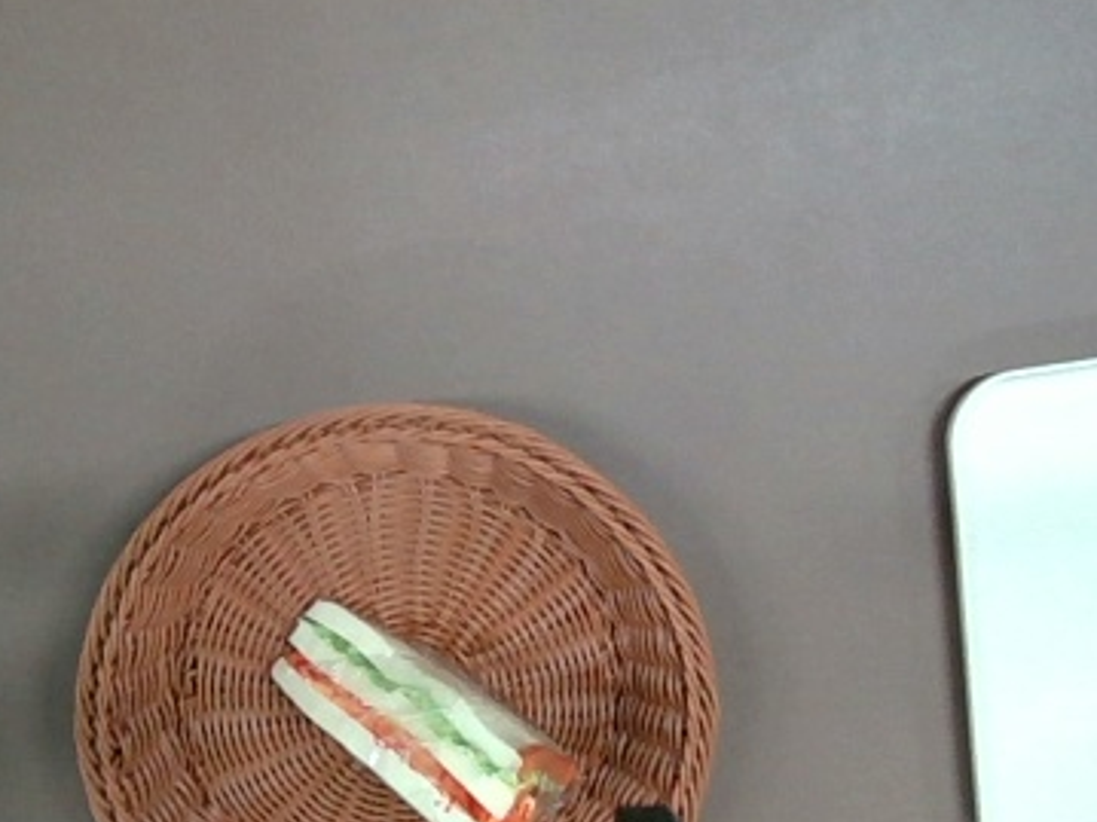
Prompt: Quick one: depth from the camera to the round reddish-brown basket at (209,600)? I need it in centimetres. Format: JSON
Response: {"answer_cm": 57.7}

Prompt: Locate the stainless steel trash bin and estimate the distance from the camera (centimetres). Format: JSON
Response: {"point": null, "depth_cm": null}

